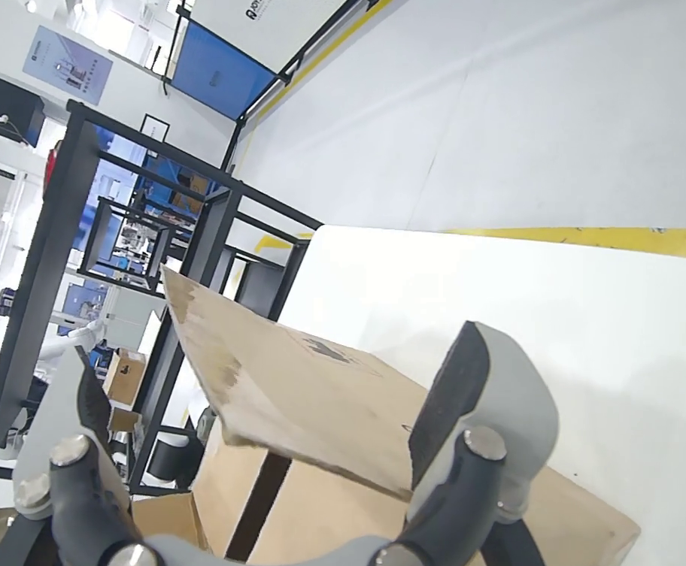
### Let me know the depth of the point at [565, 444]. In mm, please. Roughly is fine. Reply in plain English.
By my estimate, the point at [565, 444] is 271mm from the camera.

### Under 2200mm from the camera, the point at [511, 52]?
Yes

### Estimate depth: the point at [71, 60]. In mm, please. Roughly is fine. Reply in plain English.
The distance between the lens and the point at [71, 60] is 2786mm.

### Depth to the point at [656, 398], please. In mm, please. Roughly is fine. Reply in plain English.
The camera is separated from the point at [656, 398] by 241mm.

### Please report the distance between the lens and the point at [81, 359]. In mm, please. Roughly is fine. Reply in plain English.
Along the camera's viewing axis, the point at [81, 359] is 92mm out.

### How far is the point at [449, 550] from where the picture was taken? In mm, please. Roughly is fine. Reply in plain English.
Relative to the camera, the point at [449, 550] sits at a depth of 61mm.

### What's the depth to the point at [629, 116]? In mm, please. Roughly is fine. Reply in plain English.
The picture puts the point at [629, 116] at a depth of 953mm.

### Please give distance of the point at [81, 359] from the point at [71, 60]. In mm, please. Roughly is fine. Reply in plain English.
The point at [71, 60] lies at a distance from the point at [81, 359] of about 3974mm.

